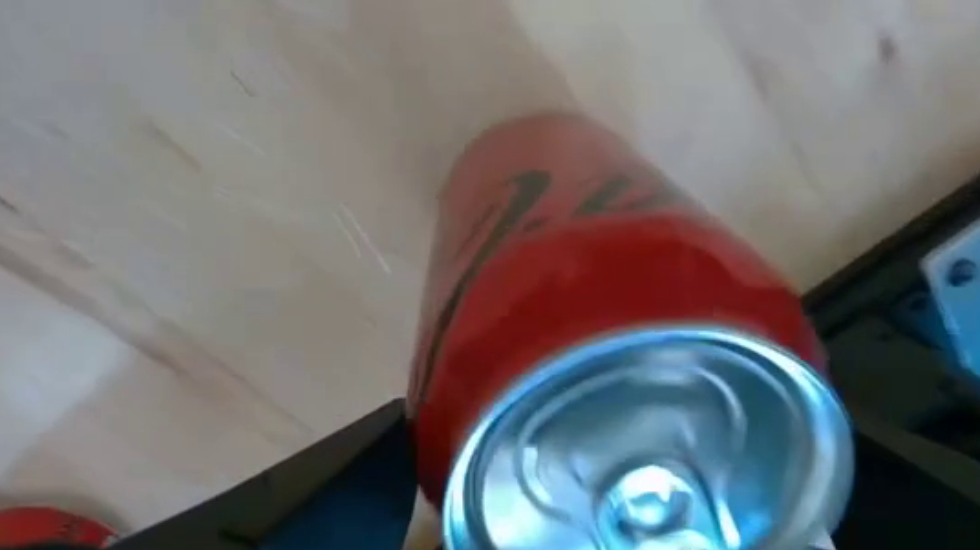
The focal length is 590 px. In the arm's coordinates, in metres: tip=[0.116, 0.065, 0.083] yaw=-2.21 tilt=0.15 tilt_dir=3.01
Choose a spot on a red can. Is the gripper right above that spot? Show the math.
Red can: pixel (585, 269)
Spot straight below the gripper: (624, 427)
Error right in the image: about -0.009 m
Error up in the image: about 0.039 m
Image right, in the arm's axes = (cos(yaw), sin(yaw)) = (cos(-2.21), sin(-2.21)) = (-0.597, -0.803)
Image up, in the arm's axes = (-sin(yaw), cos(yaw)) = (0.803, -0.597)
Move = error right * image right + error up * image up = -0.009 * (-0.597, -0.803) + 0.039 * (0.803, -0.597) = (0.037, -0.016) m
New position = tip + move = (0.116, 0.065) + (0.037, -0.016) = (0.153, 0.049) m
Length of the move = sqrt(0.037^2 + (-0.016)^2) = 0.040 m
Lined up (within 0.02 m)? 0.040 >= 0.02, so no
